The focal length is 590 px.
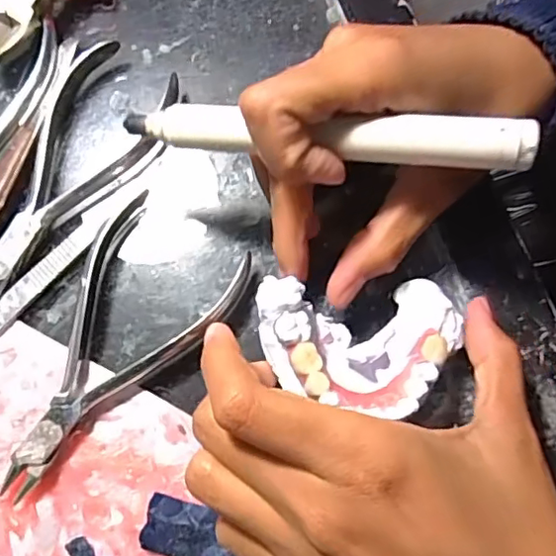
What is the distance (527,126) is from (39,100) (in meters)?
0.196

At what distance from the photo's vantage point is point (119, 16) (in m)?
0.269

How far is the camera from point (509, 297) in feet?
0.770

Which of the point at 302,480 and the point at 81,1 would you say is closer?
the point at 302,480

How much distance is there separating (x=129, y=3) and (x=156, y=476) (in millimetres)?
208

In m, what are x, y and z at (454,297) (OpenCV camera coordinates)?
(0.071, 0.008, 0.236)

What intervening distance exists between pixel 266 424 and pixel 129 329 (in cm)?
9.7

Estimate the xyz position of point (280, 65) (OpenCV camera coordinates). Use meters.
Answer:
(0.001, -0.095, 0.263)

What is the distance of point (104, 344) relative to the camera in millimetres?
234

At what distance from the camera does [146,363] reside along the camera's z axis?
0.219 m

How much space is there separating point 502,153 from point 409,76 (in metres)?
0.037

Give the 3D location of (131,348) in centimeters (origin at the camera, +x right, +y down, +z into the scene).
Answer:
(-5.9, 2.8, 23.4)

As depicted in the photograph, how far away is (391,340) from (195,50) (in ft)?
0.511

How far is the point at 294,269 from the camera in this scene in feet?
0.720

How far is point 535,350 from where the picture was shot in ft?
0.755

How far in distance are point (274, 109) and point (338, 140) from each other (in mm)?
27

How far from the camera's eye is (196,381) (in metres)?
0.231

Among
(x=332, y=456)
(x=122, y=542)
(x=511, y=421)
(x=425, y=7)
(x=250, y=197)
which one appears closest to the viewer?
(x=332, y=456)

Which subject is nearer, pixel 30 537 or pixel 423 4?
pixel 30 537

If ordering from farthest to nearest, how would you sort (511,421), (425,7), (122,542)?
(425,7) → (122,542) → (511,421)

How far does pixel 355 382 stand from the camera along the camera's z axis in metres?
0.215

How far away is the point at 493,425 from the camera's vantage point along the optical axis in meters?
0.184

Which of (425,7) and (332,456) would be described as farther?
(425,7)
